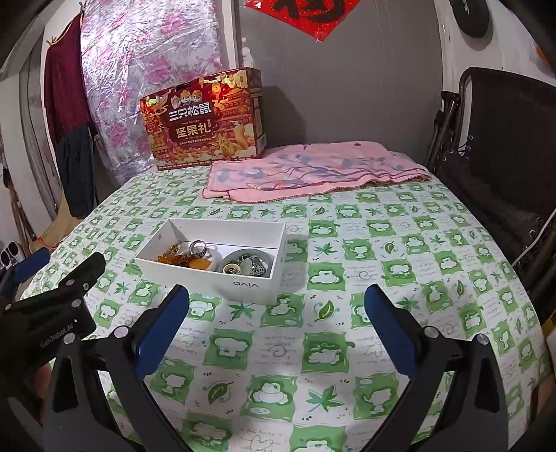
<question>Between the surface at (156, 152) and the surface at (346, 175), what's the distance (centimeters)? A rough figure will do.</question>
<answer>63</answer>
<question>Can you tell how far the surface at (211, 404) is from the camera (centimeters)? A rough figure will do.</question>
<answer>13</answer>
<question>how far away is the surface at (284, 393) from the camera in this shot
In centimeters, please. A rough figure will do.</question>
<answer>14</answer>
